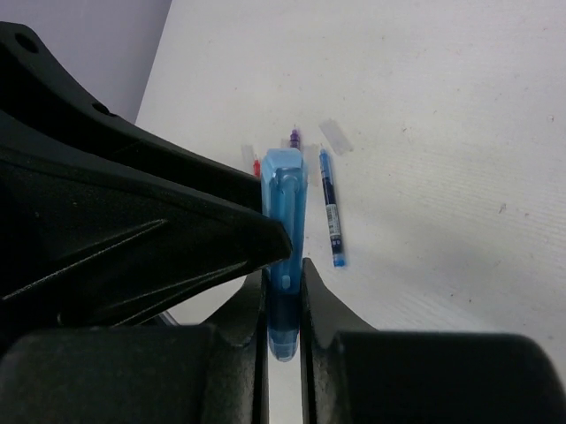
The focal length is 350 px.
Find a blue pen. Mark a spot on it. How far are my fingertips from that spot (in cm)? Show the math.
Where the fingertips would meet: pixel (286, 259), depth ≈ 14.9 cm
Blue pen: pixel (339, 258), depth ≈ 31.1 cm
Forward = object depth - fingertip depth = 31.1 - 14.9 = 16.2 cm
Right of the fingertips ≈ 4.5 cm
Down from the fingertips ≈ 1.9 cm
Total distance = √(forward² + right² + down²) = √(16.2² + 4.5² + 1.9²) = 16.9 cm
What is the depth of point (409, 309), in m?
0.270
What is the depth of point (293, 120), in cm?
38.2
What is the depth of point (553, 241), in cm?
21.6
